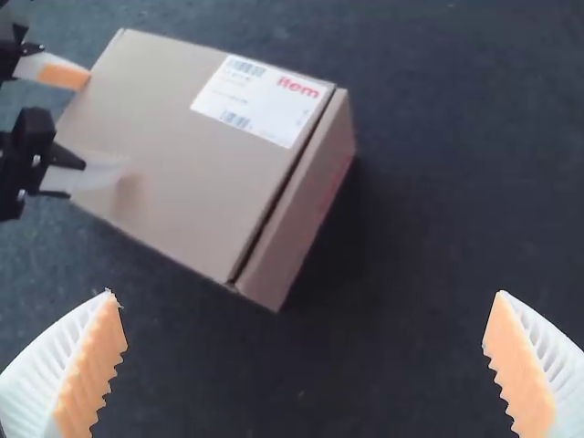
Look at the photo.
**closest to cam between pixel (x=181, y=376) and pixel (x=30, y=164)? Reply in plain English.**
When pixel (x=181, y=376) and pixel (x=30, y=164) are compared by distance to the camera, the closer is pixel (x=30, y=164).

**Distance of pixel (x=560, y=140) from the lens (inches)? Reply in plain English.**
The picture puts pixel (x=560, y=140) at a depth of 13.2 inches.

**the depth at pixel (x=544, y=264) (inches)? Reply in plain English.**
Pixel (x=544, y=264) is at a depth of 12.2 inches.

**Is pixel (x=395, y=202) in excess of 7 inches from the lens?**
Yes

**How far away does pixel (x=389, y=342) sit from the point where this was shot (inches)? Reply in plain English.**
The camera's distance to pixel (x=389, y=342) comes out to 12.4 inches.

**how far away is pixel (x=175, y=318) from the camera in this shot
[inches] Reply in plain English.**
Pixel (x=175, y=318) sits 13.4 inches from the camera.

